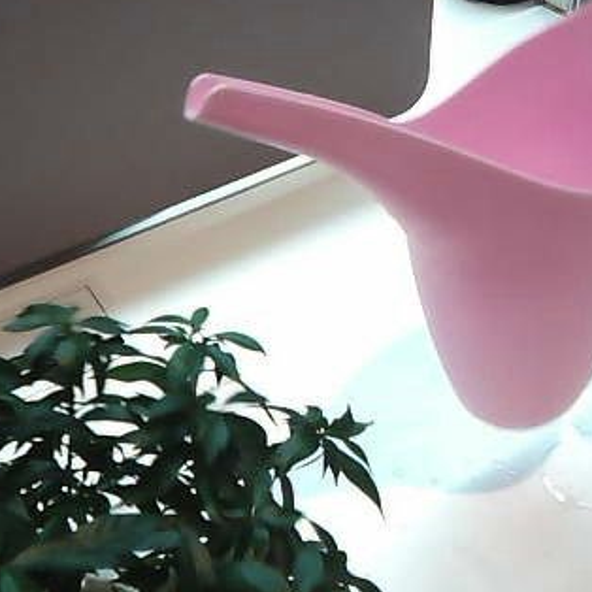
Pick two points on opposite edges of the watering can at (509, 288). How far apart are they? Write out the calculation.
True size ≈ 20.7 cm
Opposite edges: (464, 87), (540, 423)
Apparent size = √((540 - 464)² + (423 - 87)²) = 344 px
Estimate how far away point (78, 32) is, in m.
0.70
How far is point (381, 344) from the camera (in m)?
0.71
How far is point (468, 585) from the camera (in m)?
0.54
